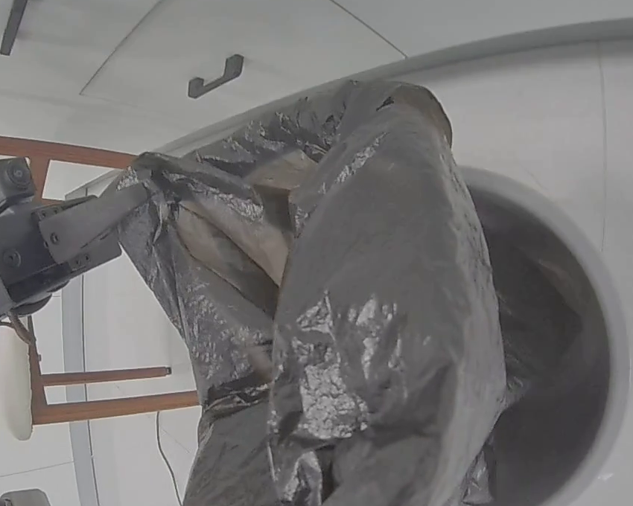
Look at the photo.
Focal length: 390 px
Operator: Estimate the camera's range to pixel x=188, y=299.
A) 28.4 centimeters
B) 16.8 centimeters
C) 10.0 centimeters
Robot: B
Operator: Estimate the camera's range to pixel x=177, y=212.
A) 90.2 centimeters
B) 42.0 centimeters
C) 19.5 centimeters
Robot: C
Operator: Estimate the camera's range to pixel x=249, y=100.
A) 52.2 centimeters
B) 30.0 centimeters
Robot: A
Operator: Estimate the camera's range to pixel x=616, y=490.
A) 19.6 centimeters
B) 29.7 centimeters
Robot: B
Operator: Estimate the camera's range to pixel x=126, y=439.
A) 178.8 centimeters
B) 120.1 centimeters
Robot: B
